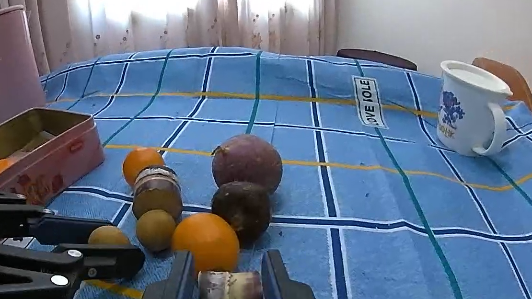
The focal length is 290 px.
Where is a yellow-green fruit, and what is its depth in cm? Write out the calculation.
Position in the image: (156, 225)
Edges: (149, 250), (160, 209)
Span in the image = √((160 − 149)² + (250 − 209)²) = 42 px
Physical span ≈ 2.6 cm
Depth = focal length × physical span / span in the image = 290 × 2.6 / 42 = 18.0 cm
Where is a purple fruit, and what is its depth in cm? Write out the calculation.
Position in the image: (241, 158)
Edges: (213, 157), (282, 166)
Span in the image = √((282 − 213)² + (166 − 157)²) = 70 px
Physical span ≈ 4.7 cm
Depth = focal length × physical span / span in the image = 290 × 4.7 / 70 = 19.5 cm
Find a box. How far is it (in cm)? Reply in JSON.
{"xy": [42, 173], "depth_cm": 21.7}
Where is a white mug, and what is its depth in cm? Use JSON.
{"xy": [470, 115], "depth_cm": 23.9}
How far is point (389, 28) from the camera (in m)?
1.861
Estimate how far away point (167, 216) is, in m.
0.180
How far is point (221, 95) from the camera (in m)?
0.403
